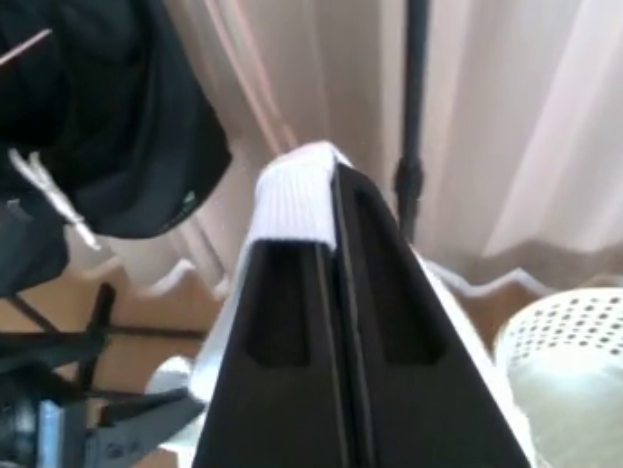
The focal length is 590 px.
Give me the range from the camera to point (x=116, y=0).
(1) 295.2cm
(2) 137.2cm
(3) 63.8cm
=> 3
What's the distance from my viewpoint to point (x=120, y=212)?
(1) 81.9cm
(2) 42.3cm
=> 1
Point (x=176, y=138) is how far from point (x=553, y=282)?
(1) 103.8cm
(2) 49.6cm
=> 1
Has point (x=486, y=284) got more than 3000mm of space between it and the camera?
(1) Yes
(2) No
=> 2
